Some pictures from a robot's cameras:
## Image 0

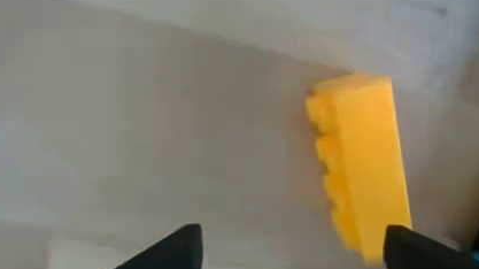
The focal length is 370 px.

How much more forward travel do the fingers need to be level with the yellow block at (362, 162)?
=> About 2.5 centimetres.
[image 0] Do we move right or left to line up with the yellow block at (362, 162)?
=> right
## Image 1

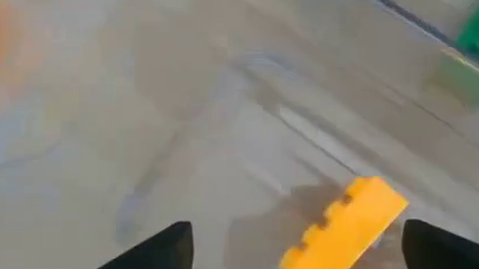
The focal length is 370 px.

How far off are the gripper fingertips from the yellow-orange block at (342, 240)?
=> 4.5 centimetres away.
